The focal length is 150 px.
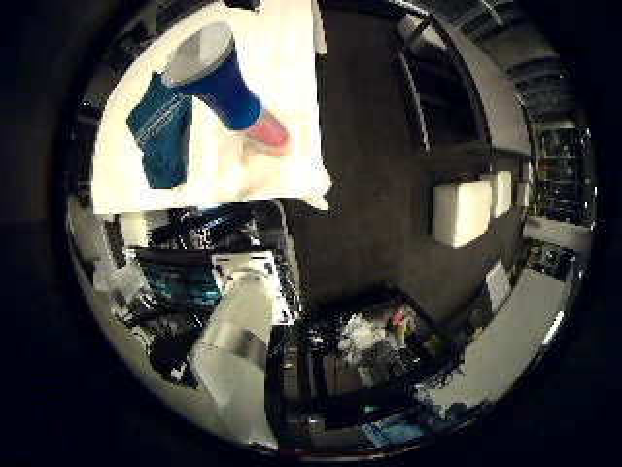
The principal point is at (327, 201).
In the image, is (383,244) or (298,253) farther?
(383,244)

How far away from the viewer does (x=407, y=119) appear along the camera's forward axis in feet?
3.356

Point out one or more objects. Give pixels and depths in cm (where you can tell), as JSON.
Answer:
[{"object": "dark floor", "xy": [380, 156], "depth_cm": 101.8}, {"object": "bottle", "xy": [230, 86], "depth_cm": 8.5}, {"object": "cloth", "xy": [160, 127]}]

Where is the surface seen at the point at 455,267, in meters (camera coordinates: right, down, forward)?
(1.543, 0.853, 1.312)

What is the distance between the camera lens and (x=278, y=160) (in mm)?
296

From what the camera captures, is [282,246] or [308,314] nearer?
[282,246]

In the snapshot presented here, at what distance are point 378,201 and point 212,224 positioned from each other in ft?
3.249

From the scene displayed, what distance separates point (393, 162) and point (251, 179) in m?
1.017

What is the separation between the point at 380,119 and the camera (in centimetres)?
99.3

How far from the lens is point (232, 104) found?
4.12 inches

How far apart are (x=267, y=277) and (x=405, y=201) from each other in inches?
43.80

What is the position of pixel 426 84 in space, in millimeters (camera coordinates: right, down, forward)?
(916, -1076, 980)

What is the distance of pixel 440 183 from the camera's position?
1.123 meters

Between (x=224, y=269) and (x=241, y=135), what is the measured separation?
0.825 ft

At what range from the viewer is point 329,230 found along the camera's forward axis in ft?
3.330

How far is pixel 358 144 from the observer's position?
987 millimetres

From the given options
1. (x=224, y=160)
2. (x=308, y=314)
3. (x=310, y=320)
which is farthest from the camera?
(x=308, y=314)

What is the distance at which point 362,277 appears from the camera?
1.099 m
